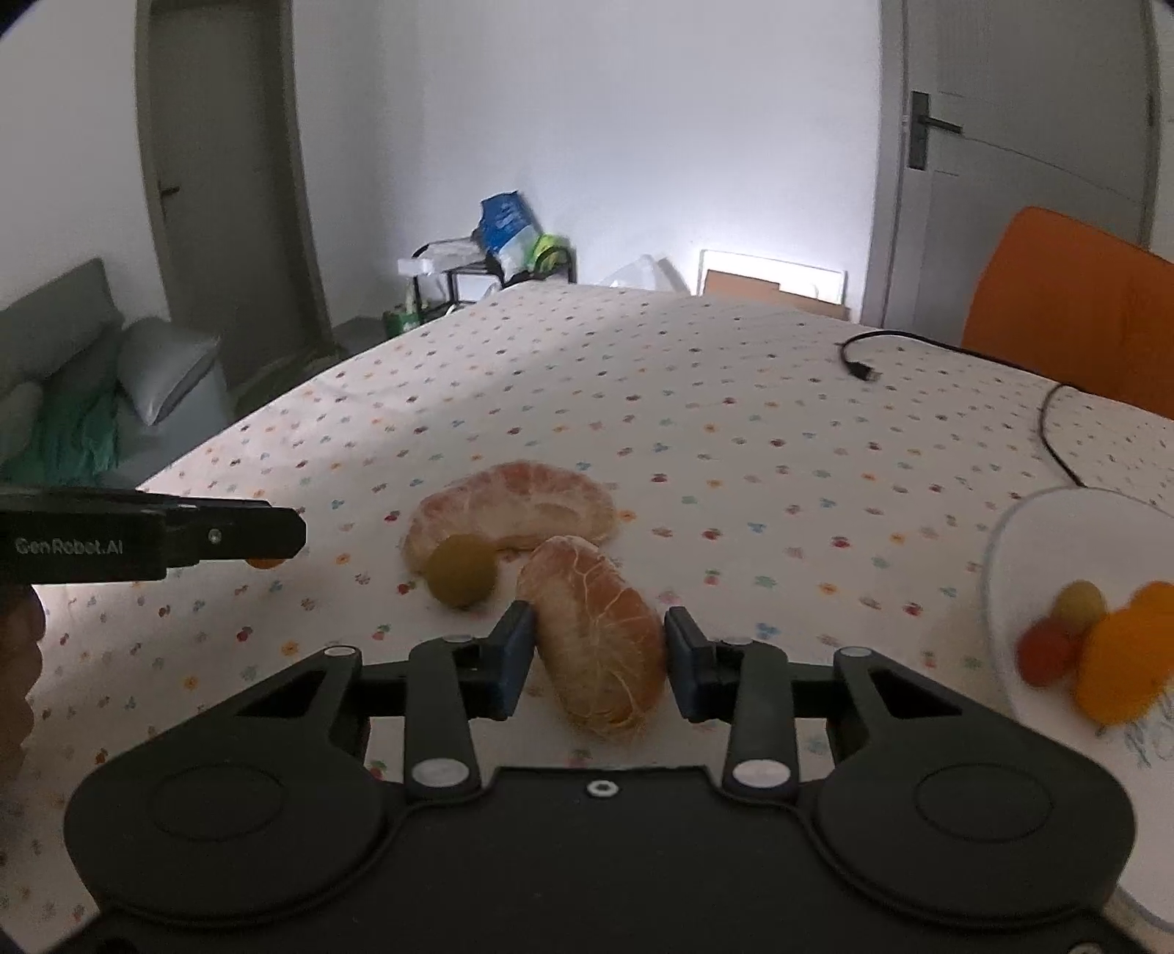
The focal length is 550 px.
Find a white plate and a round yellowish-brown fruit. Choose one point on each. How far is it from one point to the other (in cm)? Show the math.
White plate: at (1029, 544), depth ≈ 16.4 cm
Round yellowish-brown fruit: at (462, 568), depth ≈ 18.8 cm
Offset in the image plane ≈ 21.5 cm
Depth offset = 18.8 - 16.4 = 2.4 cm
Straight-line distance = √(offset in the image plane² + depth offset²) = √(21.5² + 2.4²) = 21.6 cm
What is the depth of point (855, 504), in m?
0.237
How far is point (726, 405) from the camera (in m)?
0.314
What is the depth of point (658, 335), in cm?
41.2
